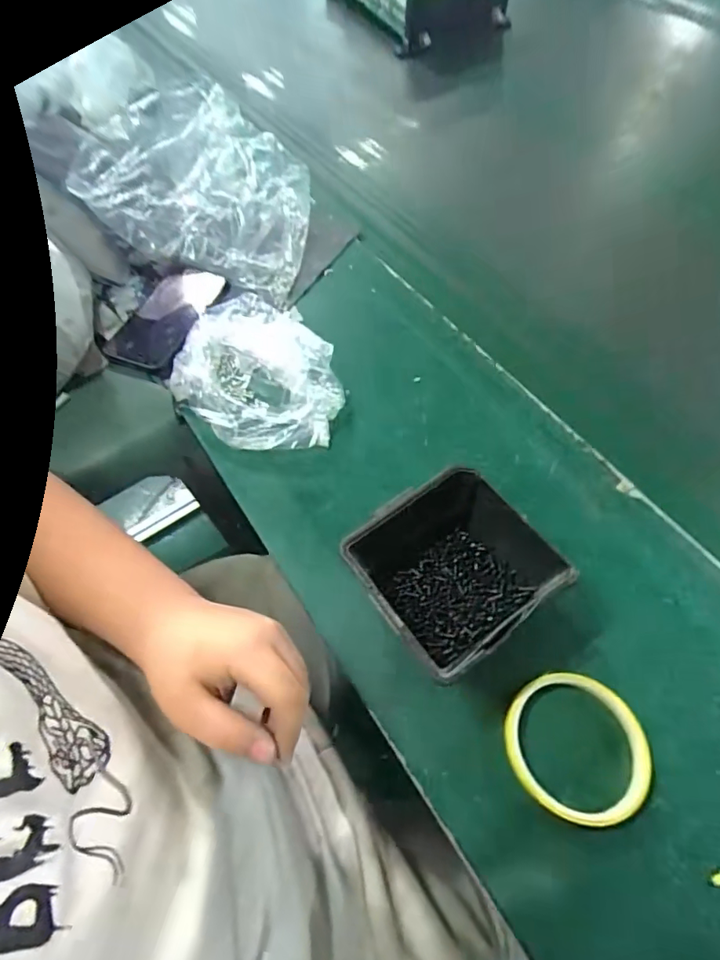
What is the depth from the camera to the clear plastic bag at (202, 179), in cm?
60.9
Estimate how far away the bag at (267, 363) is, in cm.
51.1
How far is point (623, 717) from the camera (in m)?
0.334
